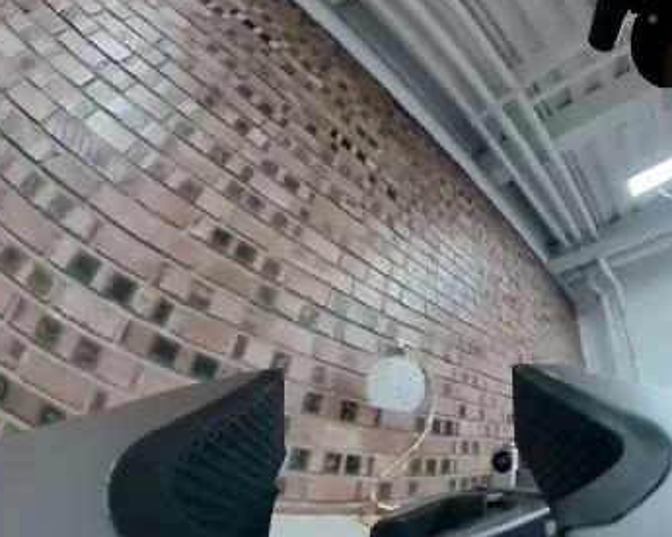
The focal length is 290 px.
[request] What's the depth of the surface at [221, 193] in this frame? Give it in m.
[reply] 0.658
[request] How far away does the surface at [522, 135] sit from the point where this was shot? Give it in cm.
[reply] 154.9
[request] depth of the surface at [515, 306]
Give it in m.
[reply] 1.515
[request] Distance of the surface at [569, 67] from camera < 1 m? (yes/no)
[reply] No.
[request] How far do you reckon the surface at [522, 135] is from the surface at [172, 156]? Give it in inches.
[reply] 76.8
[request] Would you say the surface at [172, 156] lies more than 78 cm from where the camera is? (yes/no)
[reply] No.
